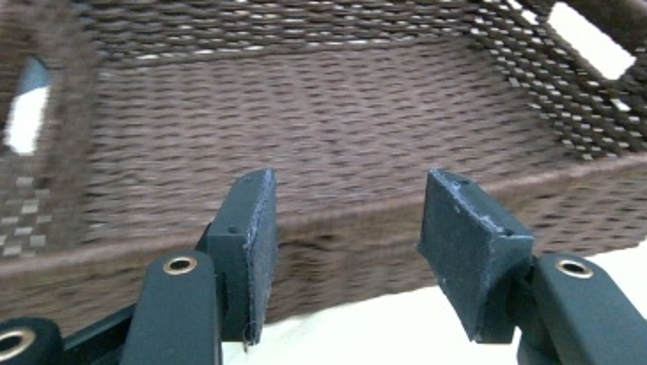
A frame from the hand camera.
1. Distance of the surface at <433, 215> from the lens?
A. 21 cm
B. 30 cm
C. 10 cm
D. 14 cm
C
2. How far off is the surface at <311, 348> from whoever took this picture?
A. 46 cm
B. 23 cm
B
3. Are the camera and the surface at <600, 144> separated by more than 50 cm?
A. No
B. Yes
A
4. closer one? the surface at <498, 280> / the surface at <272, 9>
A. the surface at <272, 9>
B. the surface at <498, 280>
B
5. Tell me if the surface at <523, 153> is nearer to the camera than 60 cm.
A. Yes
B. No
A
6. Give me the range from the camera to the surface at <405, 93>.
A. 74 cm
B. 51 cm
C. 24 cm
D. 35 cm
D
